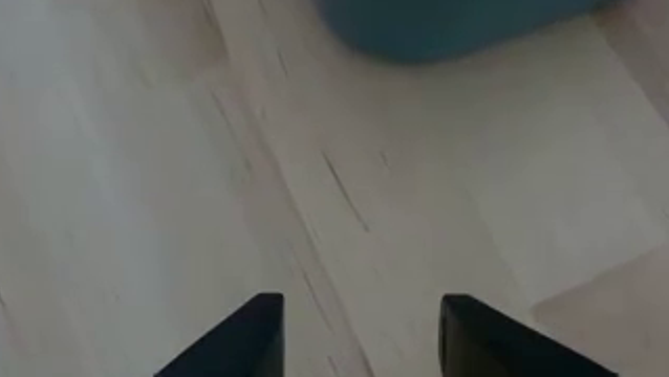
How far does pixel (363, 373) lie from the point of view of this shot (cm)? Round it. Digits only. 18
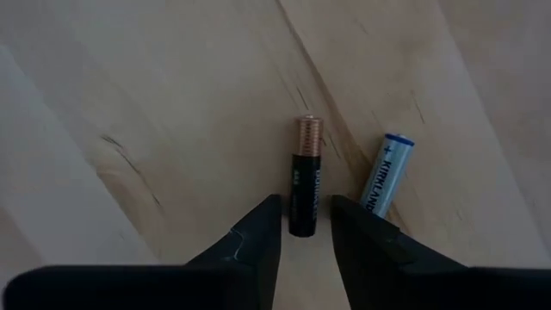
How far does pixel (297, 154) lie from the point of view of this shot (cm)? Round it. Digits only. 10
